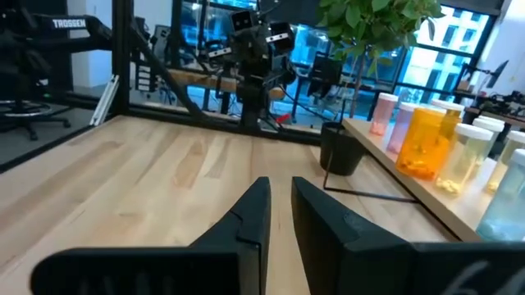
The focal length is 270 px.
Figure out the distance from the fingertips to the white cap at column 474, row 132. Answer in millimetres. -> 206
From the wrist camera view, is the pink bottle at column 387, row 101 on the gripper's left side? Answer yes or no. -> No
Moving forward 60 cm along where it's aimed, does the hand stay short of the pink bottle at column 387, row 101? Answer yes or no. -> No
